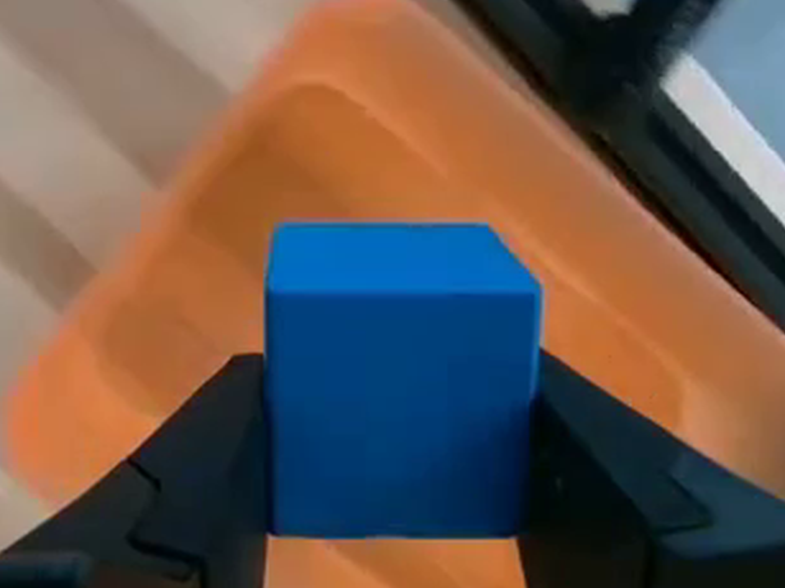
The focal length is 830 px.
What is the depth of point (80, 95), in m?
0.228
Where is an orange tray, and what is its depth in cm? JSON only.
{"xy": [377, 129], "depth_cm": 24.2}
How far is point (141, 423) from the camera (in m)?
0.238
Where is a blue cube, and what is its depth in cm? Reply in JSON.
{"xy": [400, 297], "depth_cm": 8.8}
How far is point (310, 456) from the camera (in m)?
0.093
